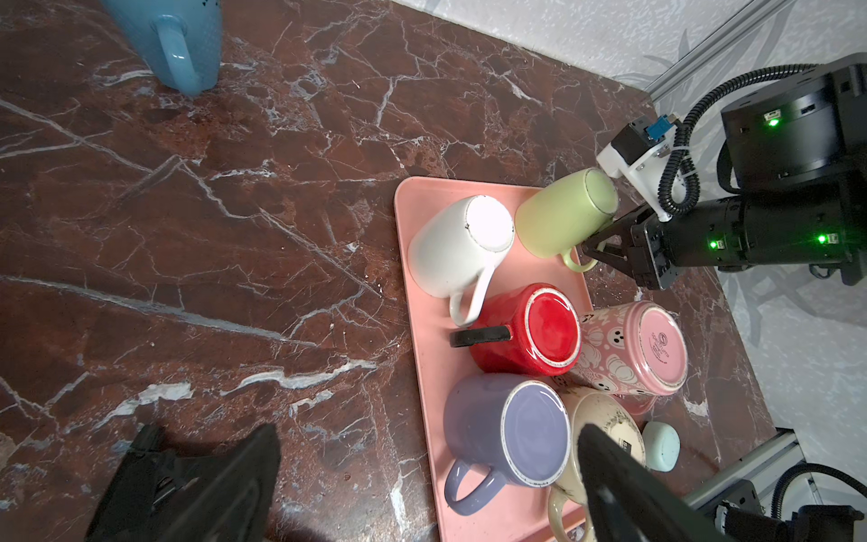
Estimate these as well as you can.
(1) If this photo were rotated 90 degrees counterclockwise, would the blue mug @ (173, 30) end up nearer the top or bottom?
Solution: Bottom.
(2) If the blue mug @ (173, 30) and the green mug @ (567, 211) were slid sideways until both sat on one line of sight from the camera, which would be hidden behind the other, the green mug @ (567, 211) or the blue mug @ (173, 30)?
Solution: The green mug.
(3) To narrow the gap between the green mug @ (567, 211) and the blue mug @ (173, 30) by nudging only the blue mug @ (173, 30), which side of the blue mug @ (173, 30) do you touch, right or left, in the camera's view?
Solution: Left.
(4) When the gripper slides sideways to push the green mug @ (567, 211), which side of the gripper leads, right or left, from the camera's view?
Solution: Right.
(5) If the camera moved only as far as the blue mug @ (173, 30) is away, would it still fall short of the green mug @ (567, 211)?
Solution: Yes.
